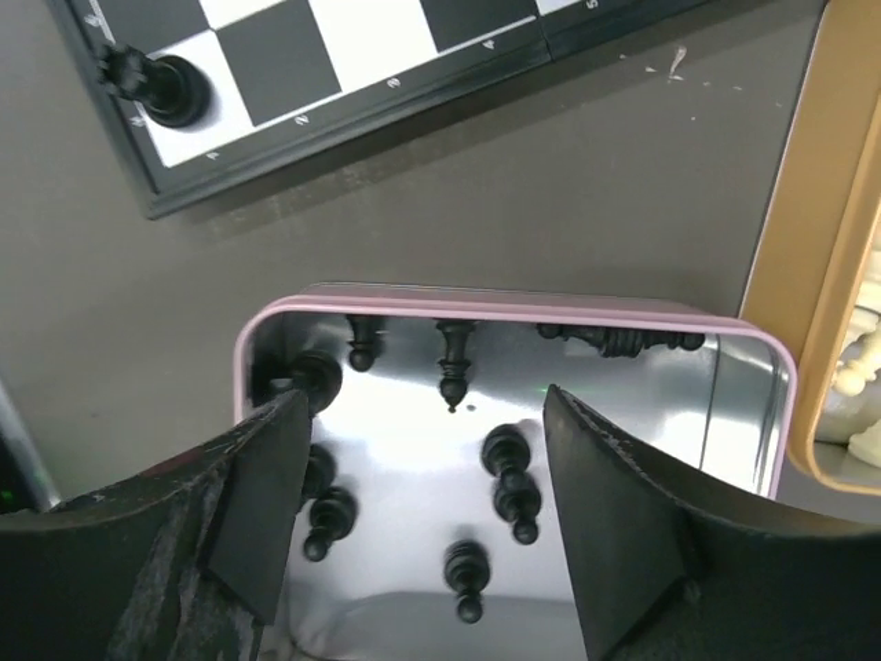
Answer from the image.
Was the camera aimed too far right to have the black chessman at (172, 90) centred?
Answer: yes
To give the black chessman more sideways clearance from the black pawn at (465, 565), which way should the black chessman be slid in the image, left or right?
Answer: left
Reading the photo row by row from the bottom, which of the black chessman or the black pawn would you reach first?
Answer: the black pawn
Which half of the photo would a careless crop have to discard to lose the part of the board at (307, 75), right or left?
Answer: left
